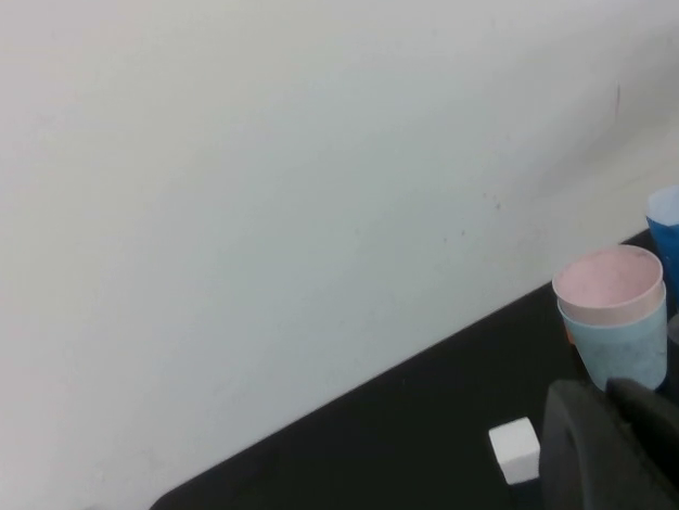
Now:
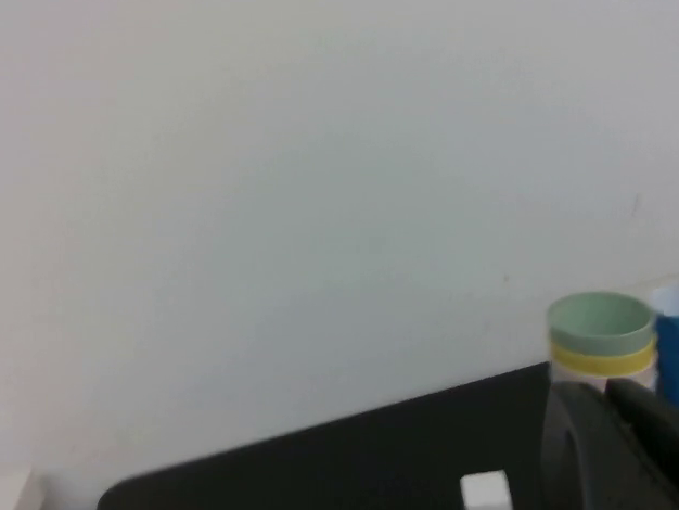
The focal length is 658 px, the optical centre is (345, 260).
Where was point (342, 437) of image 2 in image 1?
[366, 407]
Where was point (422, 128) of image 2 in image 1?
[376, 82]
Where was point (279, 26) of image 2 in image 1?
[197, 12]
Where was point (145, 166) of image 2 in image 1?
[98, 193]
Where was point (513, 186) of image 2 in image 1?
[483, 117]
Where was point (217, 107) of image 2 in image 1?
[155, 115]
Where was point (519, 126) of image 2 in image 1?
[476, 54]
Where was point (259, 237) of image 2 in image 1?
[235, 234]
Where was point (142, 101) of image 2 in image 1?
[75, 128]
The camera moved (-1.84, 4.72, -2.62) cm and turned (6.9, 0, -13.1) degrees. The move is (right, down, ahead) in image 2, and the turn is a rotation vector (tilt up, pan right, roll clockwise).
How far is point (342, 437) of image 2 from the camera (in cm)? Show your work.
In image 1: (366, 407)
Lens distortion: small
With the camera's turn undone = (366, 407) rotated by (-6.9, 0, 13.1) degrees = (322, 493)
Parallax in y = 493 - 437 = 56 px
Pixels from centre = 493 - 260 = 233 px
Depth = (focal length * move down - pixels from centre * move ahead) / parallax = (658 * 4.72 - 233 * (-2.62)) / 56 = (3105.76 - (-610.46)) / 56 = 3716.22 / 56 = 66.4 cm
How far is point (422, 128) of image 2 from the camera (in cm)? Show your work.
In image 1: (376, 82)
Lens distortion: small
With the camera's turn undone = (376, 82) rotated by (-6.9, 0, 13.1) degrees = (405, 175)
Parallax in y = 175 - 128 = 47 px
Pixels from centre = 175 - 260 = -85 px
Depth = (focal length * move down - pixels from centre * move ahead) / parallax = (658 * 4.72 - (-85) * (-2.62)) / 47 = (3105.76 - 222.7) / 47 = 2883.06 / 47 = 61.3 cm
